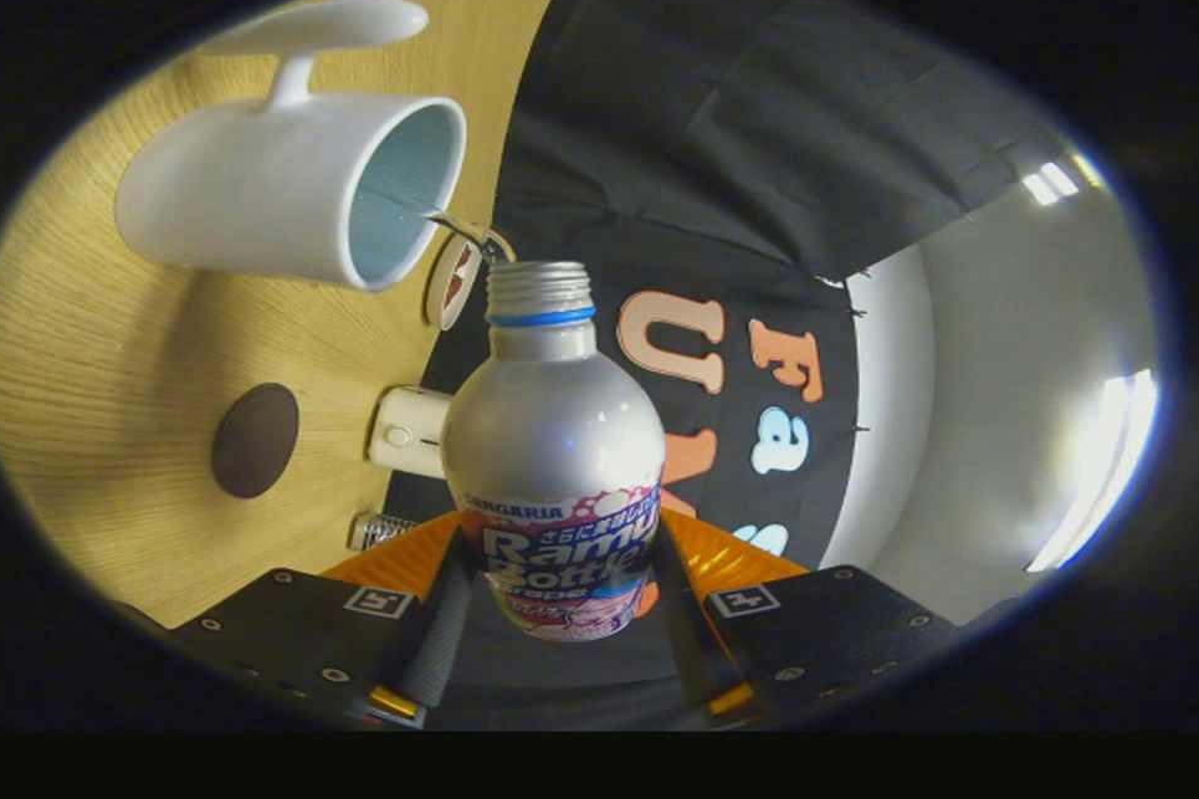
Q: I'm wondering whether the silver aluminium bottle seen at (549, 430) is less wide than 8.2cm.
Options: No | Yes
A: Yes
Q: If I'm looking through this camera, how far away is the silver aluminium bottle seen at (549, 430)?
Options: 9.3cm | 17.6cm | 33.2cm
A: 9.3cm
